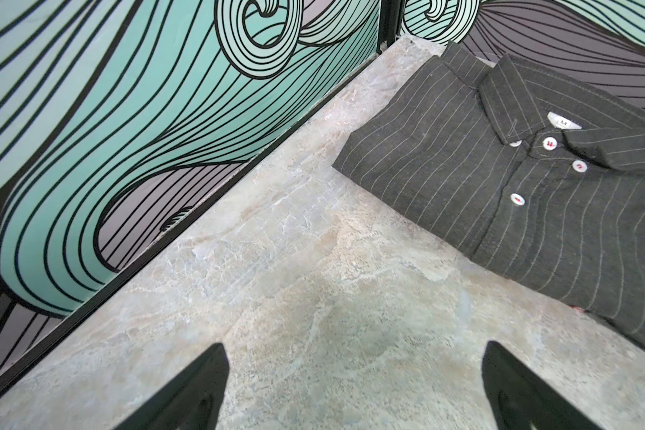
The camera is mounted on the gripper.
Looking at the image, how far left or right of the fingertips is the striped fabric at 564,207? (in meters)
In the left-right direction, the striped fabric at 564,207 is displaced from the claw by 0.167 m to the right.
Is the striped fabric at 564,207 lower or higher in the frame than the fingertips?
In the frame, the striped fabric at 564,207 appears higher than the fingertips.
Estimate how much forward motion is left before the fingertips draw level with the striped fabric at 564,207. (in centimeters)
Along the tool axis, the striped fabric at 564,207 sits beyond the tool tip by 11.8 cm.
